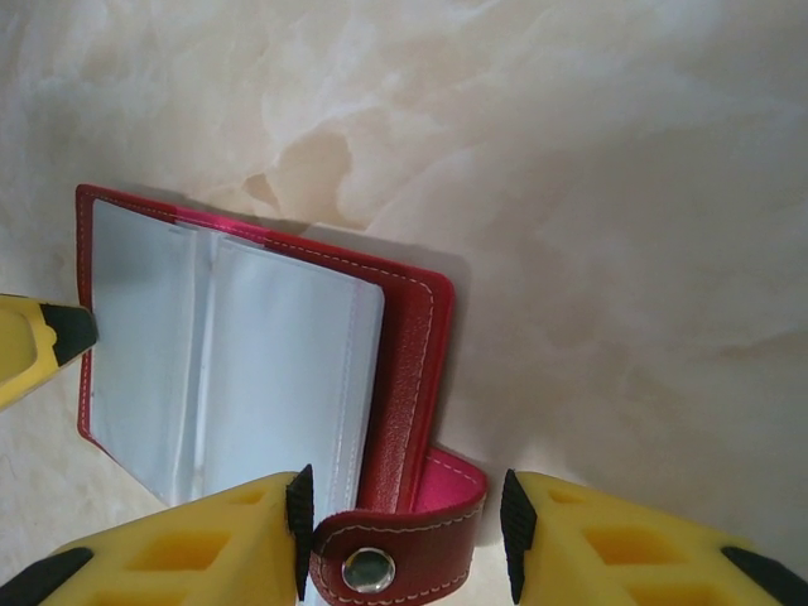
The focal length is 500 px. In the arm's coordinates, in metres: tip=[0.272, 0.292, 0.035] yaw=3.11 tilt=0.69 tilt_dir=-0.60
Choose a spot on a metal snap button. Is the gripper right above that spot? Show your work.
Metal snap button: at (368, 572)
Going straight down, the gripper lands at: (407, 496)
Gap right in the picture ≈ -0.003 m
Gap up in the picture ≈ -0.011 m
Picture right, in the arm's axes = (cos(yaw), sin(yaw)) = (cos(3.11), sin(3.11)) = (-1.000, 0.032)
Picture up, in the arm's axes = (-sin(yaw), cos(yaw)) = (-0.032, -1.000)
Move = gap right * picture right + gap up * picture up = -0.003 * (-1.000, 0.032) + (-0.011) * (-0.032, -1.000) = (0.003, 0.011) m
Target = tip + move = (0.272, 0.292) + (0.003, 0.011) = (0.275, 0.303) m
Distance to move = sqrt(0.003^2 + 0.011^2) = 0.011 m
Lined up (within 0.02 m)? 0.011 < 0.02, so yes
